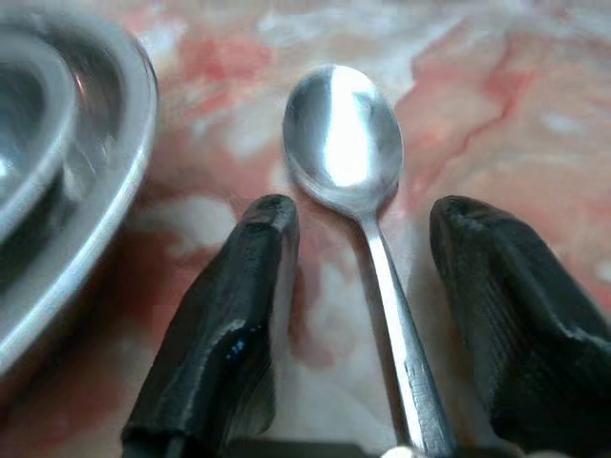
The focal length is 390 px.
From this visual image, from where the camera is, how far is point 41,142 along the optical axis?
0.099m

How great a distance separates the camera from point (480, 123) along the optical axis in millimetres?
145

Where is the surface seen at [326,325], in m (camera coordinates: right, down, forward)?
(0.006, 0.026, 0.095)

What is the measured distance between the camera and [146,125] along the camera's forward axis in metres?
0.086

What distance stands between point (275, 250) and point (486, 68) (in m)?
0.154

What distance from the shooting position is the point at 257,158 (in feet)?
0.441

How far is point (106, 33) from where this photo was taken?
11.2 cm

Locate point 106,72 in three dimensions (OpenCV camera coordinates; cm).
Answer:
(-5.3, -4.0, 10.4)

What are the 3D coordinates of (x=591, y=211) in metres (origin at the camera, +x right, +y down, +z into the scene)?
(0.087, -0.003, 0.115)

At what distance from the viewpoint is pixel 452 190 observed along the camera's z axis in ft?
0.399

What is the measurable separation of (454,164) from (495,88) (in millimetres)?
56

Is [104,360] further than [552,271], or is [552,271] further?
[104,360]

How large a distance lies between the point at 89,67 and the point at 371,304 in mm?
102

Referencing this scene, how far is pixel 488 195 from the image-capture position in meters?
0.121

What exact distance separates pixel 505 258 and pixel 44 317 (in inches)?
3.05

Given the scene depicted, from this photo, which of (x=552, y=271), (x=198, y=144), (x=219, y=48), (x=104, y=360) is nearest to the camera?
(x=552, y=271)

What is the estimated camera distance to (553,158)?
131 mm

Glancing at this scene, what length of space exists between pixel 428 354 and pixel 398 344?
0.011 metres

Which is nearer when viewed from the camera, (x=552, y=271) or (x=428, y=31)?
(x=552, y=271)

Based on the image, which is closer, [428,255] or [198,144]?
[428,255]

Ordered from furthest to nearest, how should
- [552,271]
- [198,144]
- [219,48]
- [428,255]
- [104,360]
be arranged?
[219,48]
[198,144]
[428,255]
[104,360]
[552,271]

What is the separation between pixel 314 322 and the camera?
0.315 feet

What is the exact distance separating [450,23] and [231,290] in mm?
196
